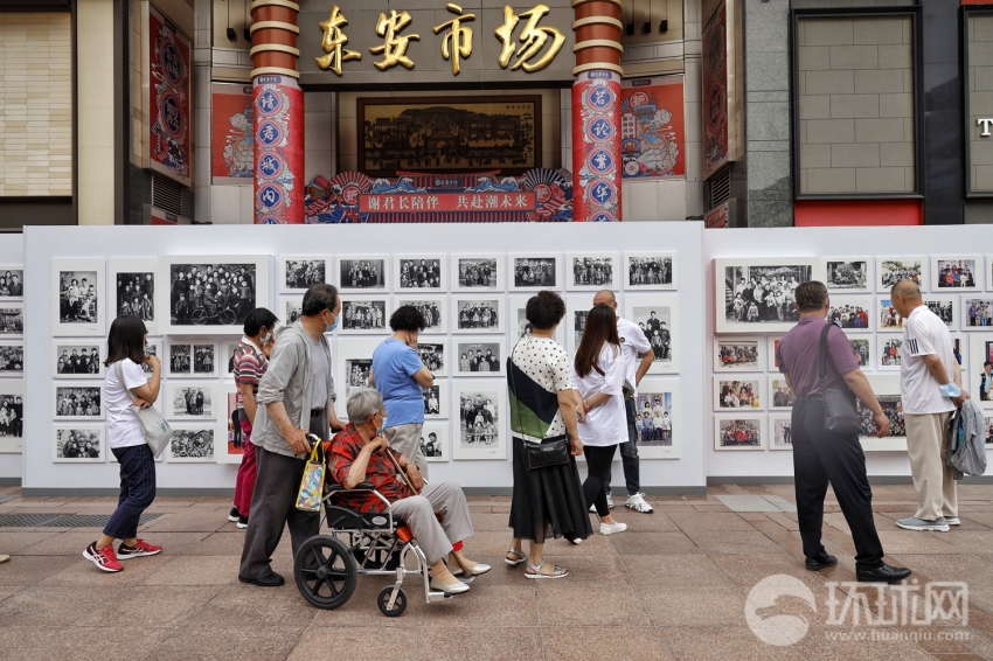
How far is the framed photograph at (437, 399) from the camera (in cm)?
793.0
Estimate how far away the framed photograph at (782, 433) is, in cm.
832.0
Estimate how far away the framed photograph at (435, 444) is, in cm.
791.8
